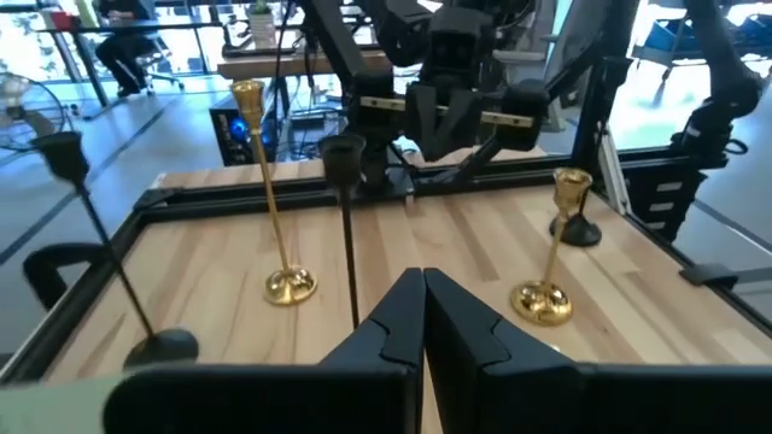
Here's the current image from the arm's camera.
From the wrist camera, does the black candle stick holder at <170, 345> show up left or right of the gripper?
Left
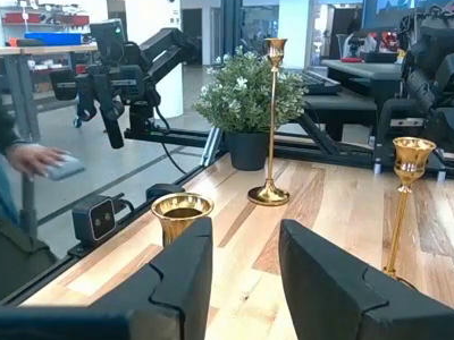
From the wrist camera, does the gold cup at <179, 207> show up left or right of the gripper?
Left
